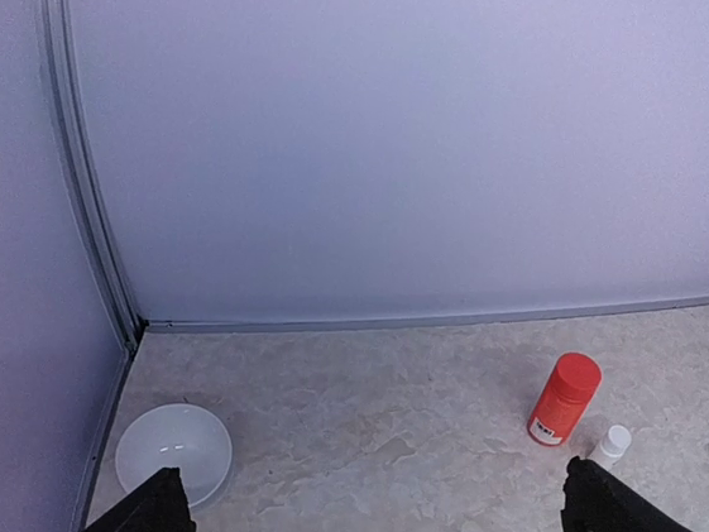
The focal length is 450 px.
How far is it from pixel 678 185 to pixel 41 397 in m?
0.881

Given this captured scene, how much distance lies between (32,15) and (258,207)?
13.91 inches

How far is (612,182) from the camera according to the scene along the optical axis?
0.537 metres

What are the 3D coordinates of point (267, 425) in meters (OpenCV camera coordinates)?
(-0.099, 0.178, 0.474)

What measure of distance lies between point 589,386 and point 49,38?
0.667 meters

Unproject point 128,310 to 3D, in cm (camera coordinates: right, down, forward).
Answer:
(-32.6, 6.2, 58.5)

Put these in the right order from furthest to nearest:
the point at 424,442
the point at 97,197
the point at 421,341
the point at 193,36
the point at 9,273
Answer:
the point at 421,341
the point at 97,197
the point at 424,442
the point at 193,36
the point at 9,273

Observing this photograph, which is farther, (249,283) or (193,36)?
(249,283)

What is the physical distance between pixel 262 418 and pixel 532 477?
1.010 feet

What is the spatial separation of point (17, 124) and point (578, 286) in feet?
2.543

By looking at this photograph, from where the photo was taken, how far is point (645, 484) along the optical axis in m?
0.390

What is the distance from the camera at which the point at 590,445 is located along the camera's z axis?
444 mm

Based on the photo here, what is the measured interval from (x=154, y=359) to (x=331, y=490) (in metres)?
0.296

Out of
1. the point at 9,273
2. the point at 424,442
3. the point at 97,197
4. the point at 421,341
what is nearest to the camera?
the point at 9,273

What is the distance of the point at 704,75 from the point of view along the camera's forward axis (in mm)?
444

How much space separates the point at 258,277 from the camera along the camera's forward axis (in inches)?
23.01

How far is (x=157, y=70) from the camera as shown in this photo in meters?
0.415

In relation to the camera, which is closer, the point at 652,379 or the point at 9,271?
the point at 9,271

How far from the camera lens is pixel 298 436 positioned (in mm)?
463

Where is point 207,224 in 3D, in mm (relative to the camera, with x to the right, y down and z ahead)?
(-181, -52, 532)

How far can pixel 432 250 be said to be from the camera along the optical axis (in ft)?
1.909

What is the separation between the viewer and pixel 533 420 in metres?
0.452
